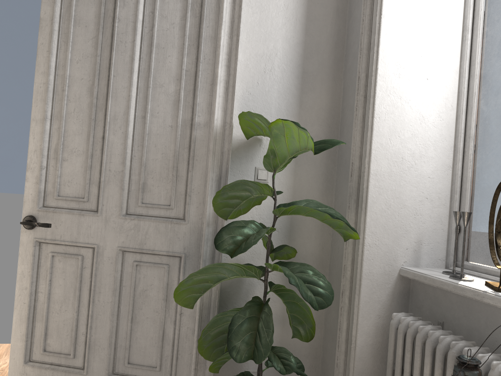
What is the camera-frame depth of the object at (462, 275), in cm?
185.0
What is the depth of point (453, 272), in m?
1.930
